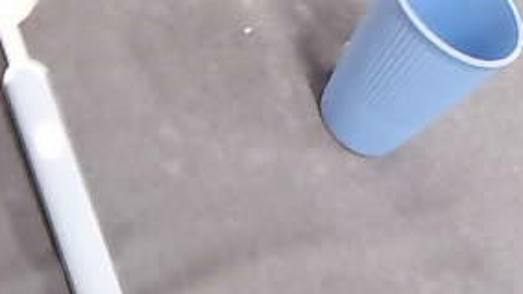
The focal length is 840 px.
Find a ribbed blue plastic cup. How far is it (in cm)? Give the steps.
Location: (403, 78)
Edges: (359, 26), (474, 86)
Size in pixels = sqrt((474 - 359)**2 + (86 - 26)**2) = 130 px
Actual size ~ 6.8 cm
Depth = focal length * actual size / size in pixels = 840 * 6.8 / 130 = 43.9 cm
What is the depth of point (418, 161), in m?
0.52
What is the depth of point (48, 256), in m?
0.37
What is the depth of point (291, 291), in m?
0.42
